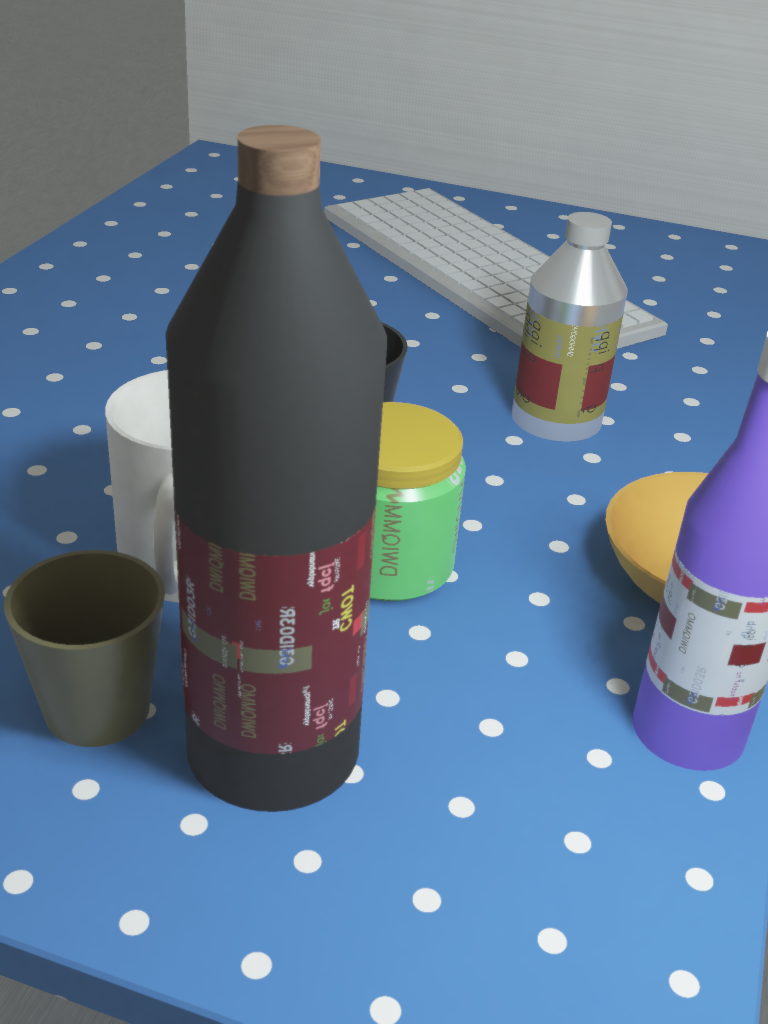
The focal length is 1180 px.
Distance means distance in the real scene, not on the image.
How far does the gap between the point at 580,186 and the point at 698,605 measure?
31.80 inches

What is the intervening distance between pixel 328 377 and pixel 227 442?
47 millimetres

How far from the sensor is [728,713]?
582 mm

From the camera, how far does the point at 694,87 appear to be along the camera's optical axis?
1167mm

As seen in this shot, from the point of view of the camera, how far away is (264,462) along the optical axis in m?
0.451

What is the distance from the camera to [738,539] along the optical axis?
0.527 m

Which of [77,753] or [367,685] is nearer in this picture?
[77,753]

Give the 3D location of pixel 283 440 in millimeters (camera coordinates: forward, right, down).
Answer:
(446, -38, -27)

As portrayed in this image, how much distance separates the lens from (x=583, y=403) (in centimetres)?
84.9

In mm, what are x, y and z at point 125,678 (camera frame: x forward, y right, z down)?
(568, -125, 80)

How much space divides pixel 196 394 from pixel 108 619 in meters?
0.212

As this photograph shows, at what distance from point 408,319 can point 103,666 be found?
0.544 metres

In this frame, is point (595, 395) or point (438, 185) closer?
point (595, 395)

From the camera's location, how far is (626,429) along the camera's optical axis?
885 mm

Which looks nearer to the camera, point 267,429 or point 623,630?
point 267,429

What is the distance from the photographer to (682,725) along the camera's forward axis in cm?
59.2

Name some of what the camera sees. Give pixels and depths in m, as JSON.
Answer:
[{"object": "keyboard", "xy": [464, 259], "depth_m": 1.093}]

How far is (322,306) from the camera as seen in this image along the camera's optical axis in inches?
17.12
